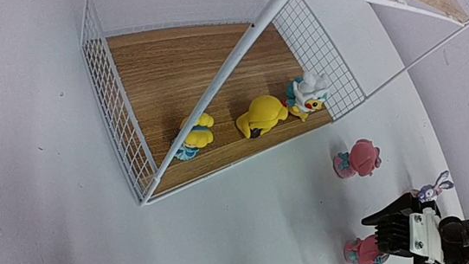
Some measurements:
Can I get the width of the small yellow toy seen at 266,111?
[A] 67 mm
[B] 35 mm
[B] 35 mm
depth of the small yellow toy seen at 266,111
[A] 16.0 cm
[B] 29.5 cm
[B] 29.5 cm
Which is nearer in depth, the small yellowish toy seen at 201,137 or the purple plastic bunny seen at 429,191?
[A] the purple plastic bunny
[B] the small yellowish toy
[B] the small yellowish toy
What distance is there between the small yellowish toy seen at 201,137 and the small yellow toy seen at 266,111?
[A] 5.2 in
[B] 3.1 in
[B] 3.1 in
